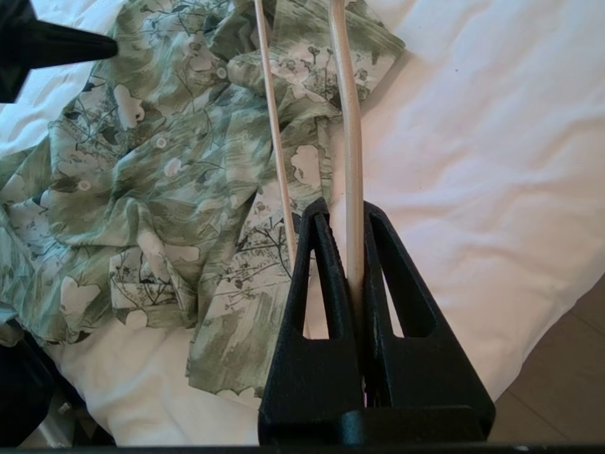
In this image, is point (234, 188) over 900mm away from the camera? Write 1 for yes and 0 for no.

0

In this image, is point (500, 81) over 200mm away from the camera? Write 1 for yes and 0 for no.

1

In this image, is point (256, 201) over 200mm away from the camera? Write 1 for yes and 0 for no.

1

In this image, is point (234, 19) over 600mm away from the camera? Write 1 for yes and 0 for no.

0

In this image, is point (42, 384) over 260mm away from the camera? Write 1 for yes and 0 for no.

1

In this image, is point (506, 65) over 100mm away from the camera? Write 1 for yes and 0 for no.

1

